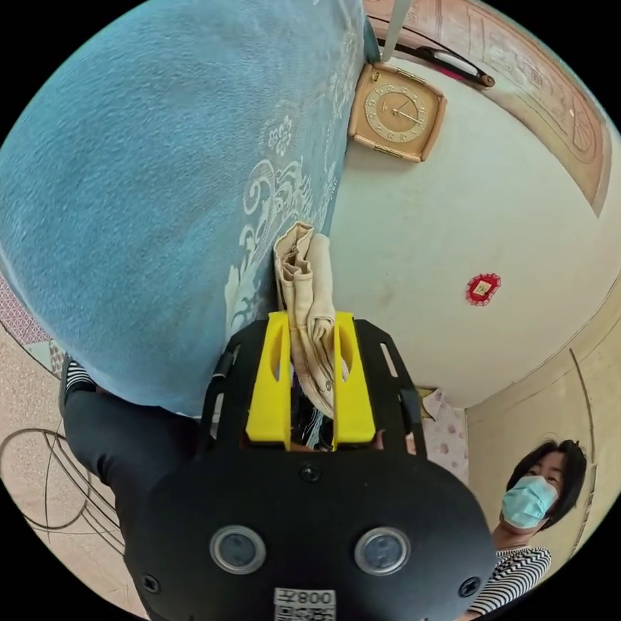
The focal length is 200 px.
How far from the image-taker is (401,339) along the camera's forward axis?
1968mm

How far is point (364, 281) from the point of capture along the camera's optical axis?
1.571m

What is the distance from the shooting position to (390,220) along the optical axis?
1.189 meters

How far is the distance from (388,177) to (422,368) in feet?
7.289

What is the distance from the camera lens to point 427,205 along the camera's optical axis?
3.447 ft

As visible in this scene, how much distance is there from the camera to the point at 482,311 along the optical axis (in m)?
1.466

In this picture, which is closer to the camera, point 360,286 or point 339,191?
point 339,191

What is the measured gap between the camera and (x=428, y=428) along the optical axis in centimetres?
215.7

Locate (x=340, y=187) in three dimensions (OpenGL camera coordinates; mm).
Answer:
(183, 760, -1105)

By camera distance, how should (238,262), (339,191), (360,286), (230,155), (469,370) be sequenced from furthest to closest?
(469,370) > (360,286) > (339,191) > (238,262) > (230,155)

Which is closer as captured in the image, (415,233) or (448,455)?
(415,233)

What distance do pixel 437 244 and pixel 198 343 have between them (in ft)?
5.005

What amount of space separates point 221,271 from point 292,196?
9.10 inches

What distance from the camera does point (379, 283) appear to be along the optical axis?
1.556m

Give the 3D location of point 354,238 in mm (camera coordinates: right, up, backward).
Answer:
(307, 505, -1334)

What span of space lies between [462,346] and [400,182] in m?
1.830

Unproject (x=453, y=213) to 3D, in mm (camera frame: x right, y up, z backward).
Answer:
(928, 642, -1030)

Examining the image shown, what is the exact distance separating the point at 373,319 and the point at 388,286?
1.307ft

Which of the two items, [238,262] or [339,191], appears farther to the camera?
[339,191]

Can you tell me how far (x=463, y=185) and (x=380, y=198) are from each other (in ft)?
1.835

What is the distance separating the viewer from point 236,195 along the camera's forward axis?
14.6 cm

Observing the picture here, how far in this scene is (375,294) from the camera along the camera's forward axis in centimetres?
163.3

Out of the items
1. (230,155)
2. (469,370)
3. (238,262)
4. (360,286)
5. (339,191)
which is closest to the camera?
(230,155)
